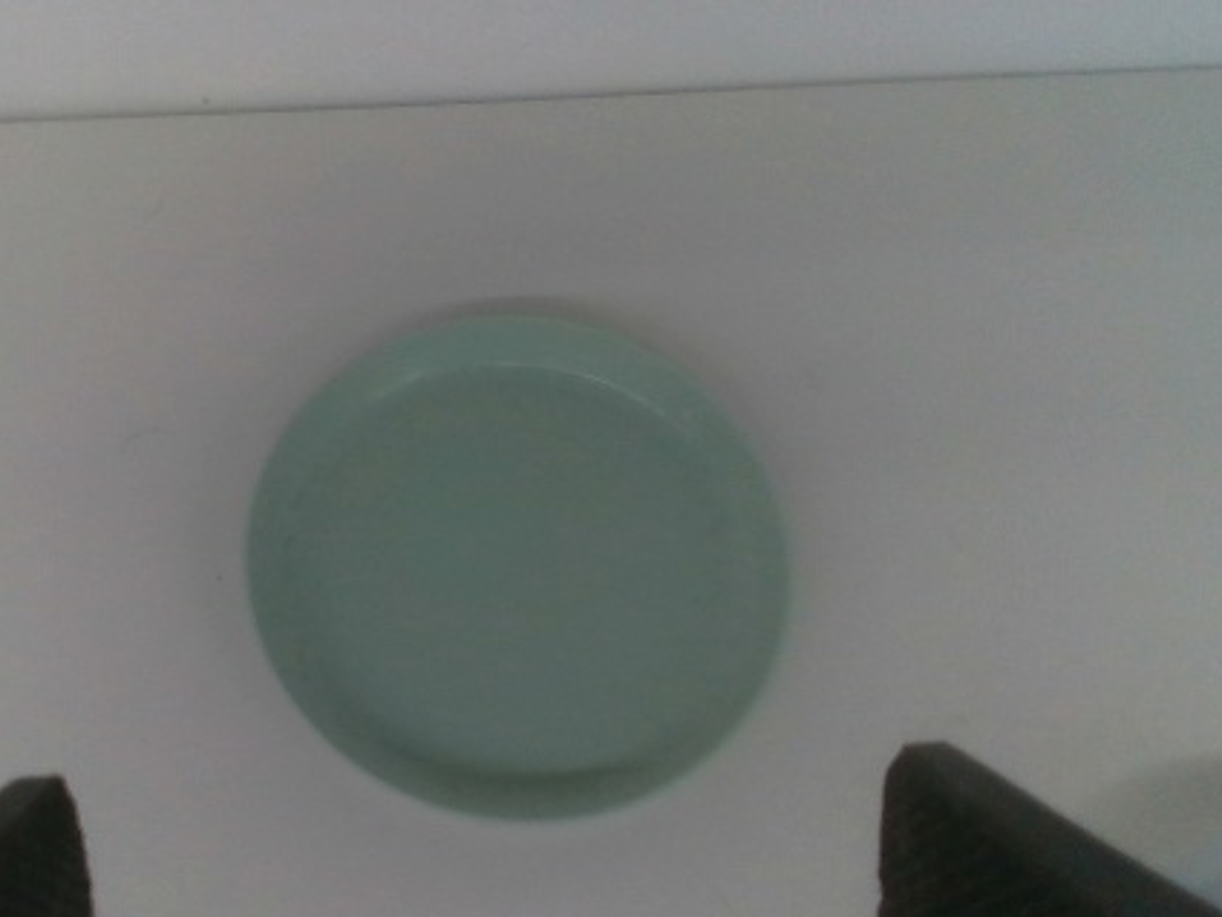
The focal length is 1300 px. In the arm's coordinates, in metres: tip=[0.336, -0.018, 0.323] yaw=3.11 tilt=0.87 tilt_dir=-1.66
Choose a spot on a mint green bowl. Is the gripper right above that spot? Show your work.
Mint green bowl: at (517, 560)
Spot straight below the gripper: below the picture
Gap right in the picture ≈ 0.034 m
Gap up in the picture ≈ 0.171 m
Picture right, in the arm's axes = (cos(yaw), sin(yaw)) = (cos(3.11), sin(3.11)) = (-1.000, 0.032)
Picture up, in the arm's axes = (-sin(yaw), cos(yaw)) = (-0.032, -1.000)
Move = gap right × picture right + gap up × picture up = 0.034 × (-1.000, 0.032) + 0.171 × (-0.032, -1.000) = (-0.039, -0.170) m
New position = tip + move = (0.336, -0.018) + (-0.039, -0.170) = (0.297, -0.188) m
Distance to move = √((-0.039)² + (-0.170)²) = 0.174 m
Lined up (within 0.02 m)? 0.174 ≥ 0.02, so no
